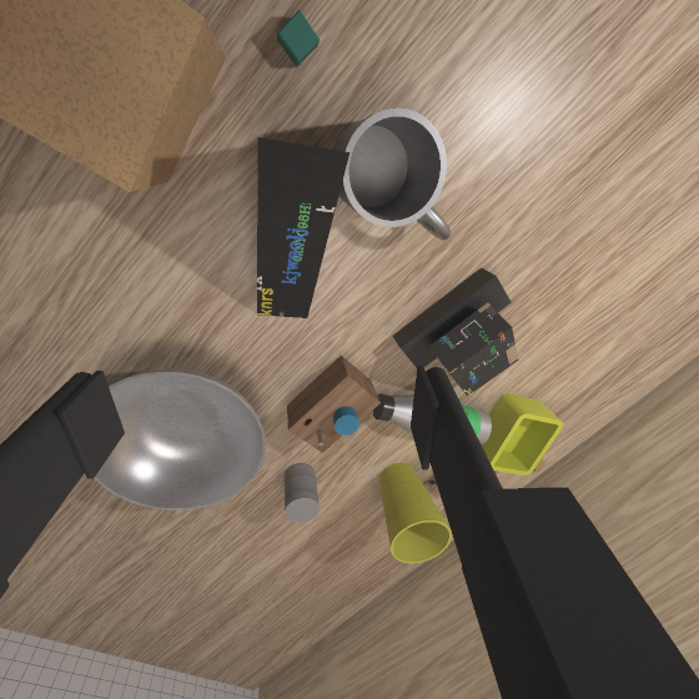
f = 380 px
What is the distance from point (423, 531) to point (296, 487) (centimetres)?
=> 17.0 centimetres
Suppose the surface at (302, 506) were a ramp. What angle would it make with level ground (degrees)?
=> 1 deg
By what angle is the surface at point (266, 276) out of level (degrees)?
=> 40 deg
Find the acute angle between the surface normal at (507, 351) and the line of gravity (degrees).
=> 31 deg
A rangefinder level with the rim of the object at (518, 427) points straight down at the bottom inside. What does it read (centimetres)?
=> 3.7 centimetres
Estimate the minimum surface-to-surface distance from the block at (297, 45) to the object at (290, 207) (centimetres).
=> 5.6 centimetres
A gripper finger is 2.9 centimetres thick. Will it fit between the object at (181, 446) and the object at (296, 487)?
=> Yes
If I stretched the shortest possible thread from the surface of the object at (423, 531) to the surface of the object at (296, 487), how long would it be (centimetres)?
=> 8.2 centimetres
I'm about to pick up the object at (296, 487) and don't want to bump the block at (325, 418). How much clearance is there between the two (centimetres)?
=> 5.7 centimetres
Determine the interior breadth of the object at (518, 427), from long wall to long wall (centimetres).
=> 5.5 centimetres
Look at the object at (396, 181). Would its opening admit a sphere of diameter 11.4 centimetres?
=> No
